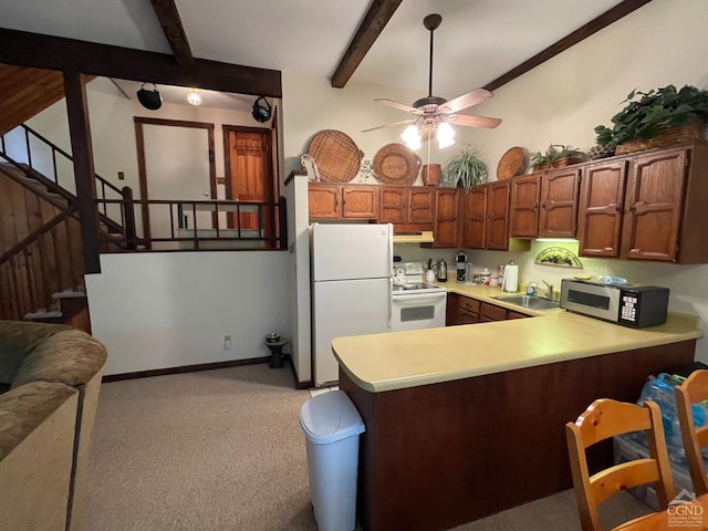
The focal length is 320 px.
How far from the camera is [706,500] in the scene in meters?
0.88

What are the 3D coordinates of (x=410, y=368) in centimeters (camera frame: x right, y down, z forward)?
(26, 46, 143)

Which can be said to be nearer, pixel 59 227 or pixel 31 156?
pixel 59 227

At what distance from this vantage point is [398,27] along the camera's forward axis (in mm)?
2646

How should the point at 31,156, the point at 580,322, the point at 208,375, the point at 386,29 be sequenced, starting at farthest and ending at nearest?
the point at 31,156
the point at 208,375
the point at 386,29
the point at 580,322

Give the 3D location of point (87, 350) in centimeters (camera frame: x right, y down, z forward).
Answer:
(-127, 41, 153)

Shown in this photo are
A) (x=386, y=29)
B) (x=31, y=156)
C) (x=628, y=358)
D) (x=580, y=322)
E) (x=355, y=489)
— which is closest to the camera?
(x=355, y=489)

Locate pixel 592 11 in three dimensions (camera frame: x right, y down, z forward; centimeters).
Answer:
(184, -196, 246)

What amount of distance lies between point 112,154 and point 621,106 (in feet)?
19.5

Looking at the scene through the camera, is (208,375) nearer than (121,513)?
No

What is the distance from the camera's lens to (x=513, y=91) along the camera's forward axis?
11.1ft

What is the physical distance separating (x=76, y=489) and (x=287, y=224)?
2.69m

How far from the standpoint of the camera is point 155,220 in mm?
4918

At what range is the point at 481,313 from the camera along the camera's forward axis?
3.12 meters

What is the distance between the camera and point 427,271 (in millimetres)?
4074

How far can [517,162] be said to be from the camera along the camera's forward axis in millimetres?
3307

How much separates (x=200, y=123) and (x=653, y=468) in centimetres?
588

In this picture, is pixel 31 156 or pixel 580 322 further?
pixel 31 156

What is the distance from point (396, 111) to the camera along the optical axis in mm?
3832

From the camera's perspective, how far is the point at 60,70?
2848mm

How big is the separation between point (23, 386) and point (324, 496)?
1284 millimetres

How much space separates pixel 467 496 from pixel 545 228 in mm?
2216

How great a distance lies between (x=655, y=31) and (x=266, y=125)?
4528 millimetres
